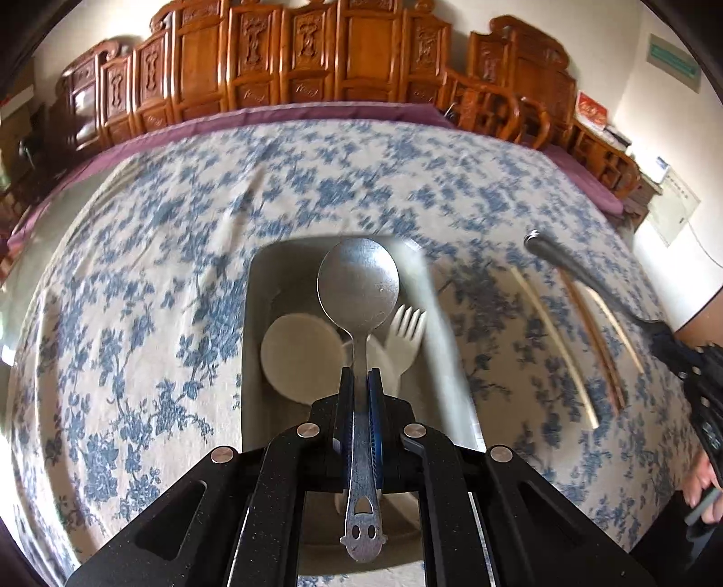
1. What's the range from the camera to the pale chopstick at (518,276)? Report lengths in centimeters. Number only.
27
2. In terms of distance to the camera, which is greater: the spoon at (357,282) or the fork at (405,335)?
fork
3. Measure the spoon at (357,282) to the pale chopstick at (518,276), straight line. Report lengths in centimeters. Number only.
22
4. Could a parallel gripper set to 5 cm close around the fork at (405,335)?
Yes
